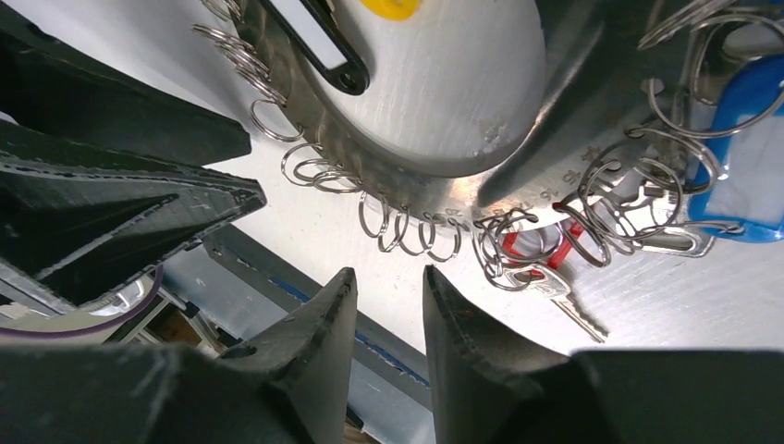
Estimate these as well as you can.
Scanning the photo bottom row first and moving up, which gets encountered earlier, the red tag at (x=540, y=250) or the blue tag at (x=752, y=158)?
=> the red tag
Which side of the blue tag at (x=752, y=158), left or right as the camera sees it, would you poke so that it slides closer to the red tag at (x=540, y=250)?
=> right
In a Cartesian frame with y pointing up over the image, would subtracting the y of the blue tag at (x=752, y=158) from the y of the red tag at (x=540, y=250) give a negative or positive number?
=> negative
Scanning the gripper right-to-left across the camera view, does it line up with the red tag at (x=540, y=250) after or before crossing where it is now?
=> before
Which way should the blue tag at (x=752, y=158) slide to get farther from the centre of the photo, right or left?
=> right
